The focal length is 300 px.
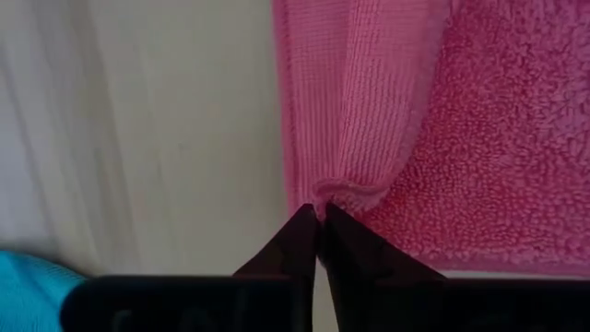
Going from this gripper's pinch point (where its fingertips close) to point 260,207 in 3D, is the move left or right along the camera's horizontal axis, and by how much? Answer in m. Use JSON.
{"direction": "left", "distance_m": 0.026}

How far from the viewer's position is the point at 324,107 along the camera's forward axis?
0.364 ft

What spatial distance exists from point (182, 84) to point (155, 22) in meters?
0.025

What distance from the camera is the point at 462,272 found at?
11.4 cm

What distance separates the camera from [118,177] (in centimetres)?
13.2

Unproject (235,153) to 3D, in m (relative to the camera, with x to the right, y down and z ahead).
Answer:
(-0.025, -0.006, 0.122)

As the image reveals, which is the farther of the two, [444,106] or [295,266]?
[444,106]

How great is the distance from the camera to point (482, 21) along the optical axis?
0.095 metres

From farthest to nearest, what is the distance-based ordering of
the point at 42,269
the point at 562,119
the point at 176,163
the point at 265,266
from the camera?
1. the point at 42,269
2. the point at 176,163
3. the point at 562,119
4. the point at 265,266

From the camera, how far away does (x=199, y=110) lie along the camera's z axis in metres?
0.120

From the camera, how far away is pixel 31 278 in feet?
0.484

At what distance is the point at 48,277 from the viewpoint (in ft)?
0.481

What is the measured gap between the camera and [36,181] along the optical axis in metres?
0.139

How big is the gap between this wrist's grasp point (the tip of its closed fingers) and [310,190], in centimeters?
1.5

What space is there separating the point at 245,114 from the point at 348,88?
4.0 centimetres

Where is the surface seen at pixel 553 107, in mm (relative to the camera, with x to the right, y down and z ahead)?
(84, -20, 97)

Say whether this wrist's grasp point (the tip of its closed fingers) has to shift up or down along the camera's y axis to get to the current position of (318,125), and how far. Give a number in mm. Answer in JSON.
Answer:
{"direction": "up", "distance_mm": 35}

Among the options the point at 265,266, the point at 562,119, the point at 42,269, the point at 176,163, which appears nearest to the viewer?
the point at 265,266

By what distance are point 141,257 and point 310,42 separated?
122mm

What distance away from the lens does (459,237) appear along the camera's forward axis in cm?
11.1

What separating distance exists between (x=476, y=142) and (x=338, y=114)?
0.161ft

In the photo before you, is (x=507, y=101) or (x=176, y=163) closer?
(x=507, y=101)

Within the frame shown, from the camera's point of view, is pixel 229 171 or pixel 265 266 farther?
pixel 229 171

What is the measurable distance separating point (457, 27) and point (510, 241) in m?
0.078

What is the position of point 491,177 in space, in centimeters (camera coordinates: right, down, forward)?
(6.9, 0.3, 10.5)

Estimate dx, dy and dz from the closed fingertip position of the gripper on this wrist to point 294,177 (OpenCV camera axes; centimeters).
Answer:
(-1.1, -1.6, 1.0)

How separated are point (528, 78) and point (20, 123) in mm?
204
